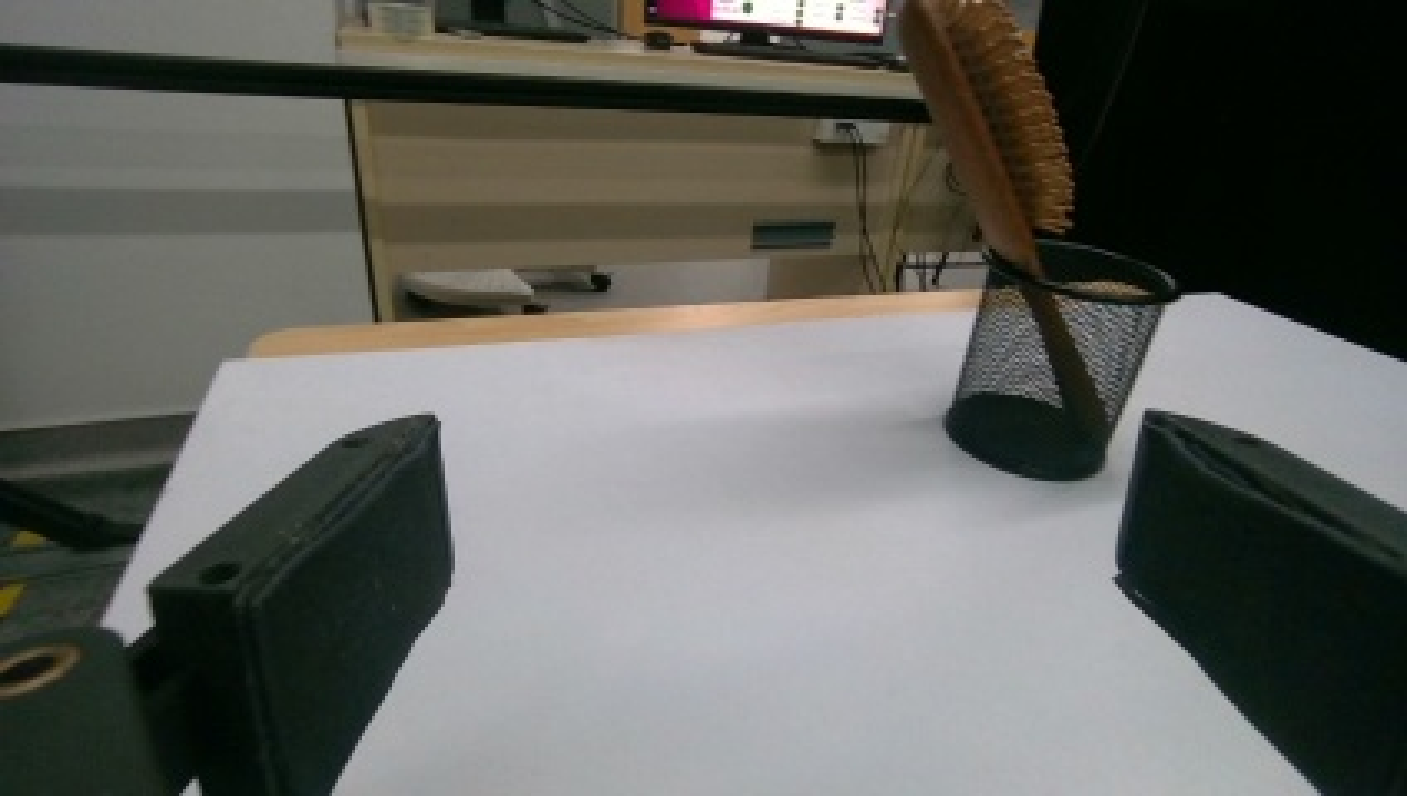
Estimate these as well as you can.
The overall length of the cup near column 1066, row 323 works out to 12 cm.
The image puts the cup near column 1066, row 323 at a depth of 32 cm.
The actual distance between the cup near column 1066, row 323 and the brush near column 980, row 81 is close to 11 cm.
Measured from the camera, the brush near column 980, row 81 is 29 cm away.
